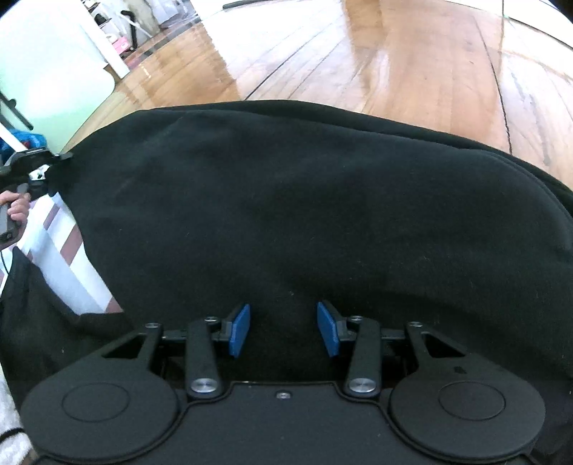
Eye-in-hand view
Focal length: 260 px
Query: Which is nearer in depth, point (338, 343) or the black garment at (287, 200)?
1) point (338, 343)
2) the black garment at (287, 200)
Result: 1
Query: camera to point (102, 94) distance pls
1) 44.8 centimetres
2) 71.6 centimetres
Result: 2
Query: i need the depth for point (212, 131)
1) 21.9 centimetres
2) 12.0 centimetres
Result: 1
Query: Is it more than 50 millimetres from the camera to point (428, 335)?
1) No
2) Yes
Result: 2
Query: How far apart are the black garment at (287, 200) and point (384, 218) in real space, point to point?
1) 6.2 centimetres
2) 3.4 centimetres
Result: 1
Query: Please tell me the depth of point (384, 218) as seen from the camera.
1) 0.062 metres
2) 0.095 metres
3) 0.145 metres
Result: 3
